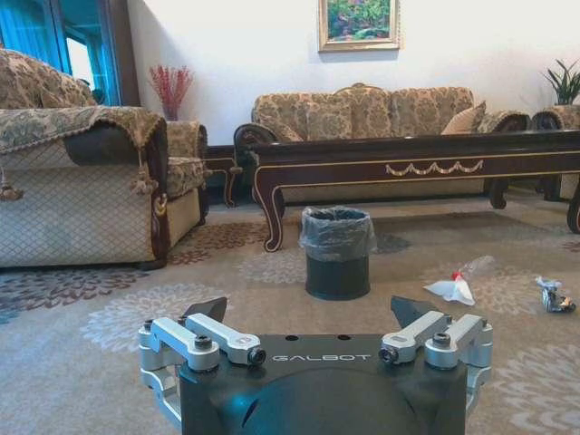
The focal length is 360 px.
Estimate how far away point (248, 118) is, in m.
3.58
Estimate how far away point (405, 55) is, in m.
3.50
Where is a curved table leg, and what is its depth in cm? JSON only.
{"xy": [498, 185], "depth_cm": 235.5}
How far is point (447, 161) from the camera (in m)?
1.65
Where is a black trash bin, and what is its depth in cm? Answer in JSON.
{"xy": [337, 237], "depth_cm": 112.3}
